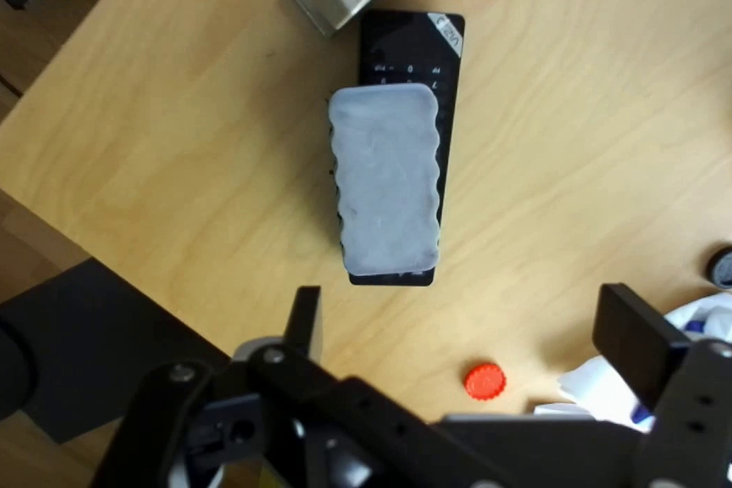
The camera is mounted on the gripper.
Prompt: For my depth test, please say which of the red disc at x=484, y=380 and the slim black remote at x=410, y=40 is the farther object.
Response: The red disc

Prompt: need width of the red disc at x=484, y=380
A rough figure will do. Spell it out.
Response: Three centimetres

